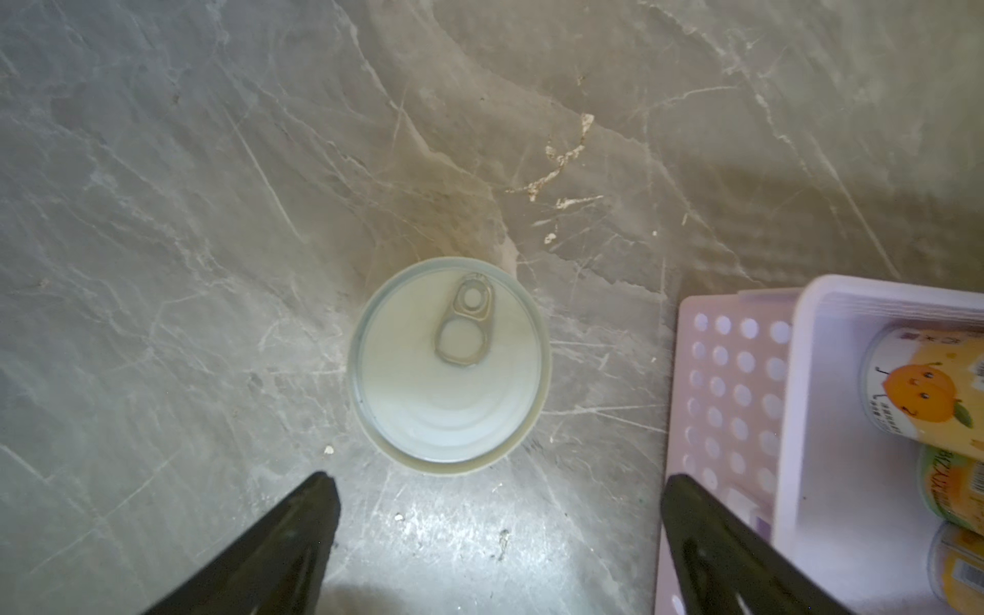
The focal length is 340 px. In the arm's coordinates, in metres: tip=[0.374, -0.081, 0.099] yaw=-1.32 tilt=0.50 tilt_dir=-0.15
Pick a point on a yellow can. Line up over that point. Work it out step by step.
Yellow can: pixel (450, 367)
Going straight down, the gripper lands at: (474, 439)
Error right in the picture ≈ -0.009 m
Error up in the picture ≈ 0.027 m
Picture right, in the arm's axes = (cos(yaw), sin(yaw)) = (cos(-1.32), sin(-1.32)) = (0.248, -0.969)
Picture up, in the arm's axes = (-sin(yaw), cos(yaw)) = (0.969, 0.248)
Move = error right × picture right + error up × picture up = -0.009 × (0.248, -0.969) + 0.027 × (0.969, 0.248) = (0.024, 0.015) m
New position = tip + move = (0.374, -0.081) + (0.024, 0.015) = (0.398, -0.066) m
Distance to move = √(0.024² + 0.015²) = 0.028 m
Lined up before moving (within 0.02 m)? 0.028 ≥ 0.02, so no
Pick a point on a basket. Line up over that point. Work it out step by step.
Basket: pixel (734, 384)
Going straight down, the gripper lands at: (474, 439)
Error right in the picture ≈ 0.127 m
Error up in the picture ≈ 0.012 m
Picture right, in the arm's axes = (cos(yaw), sin(yaw)) = (cos(-1.32), sin(-1.32)) = (0.248, -0.969)
Picture up, in the arm's axes = (-sin(yaw), cos(yaw)) = (0.969, 0.248)
Move = error right × picture right + error up × picture up = 0.127 × (0.248, -0.969) + 0.012 × (0.969, 0.248) = (0.043, -0.120) m
New position = tip + move = (0.374, -0.081) + (0.043, -0.120) = (0.417, -0.201) m
Distance to move = √(0.043² + (-0.120)²) = 0.127 m
Lined up before moving (within 0.02 m)? 0.127 ≥ 0.02, so no
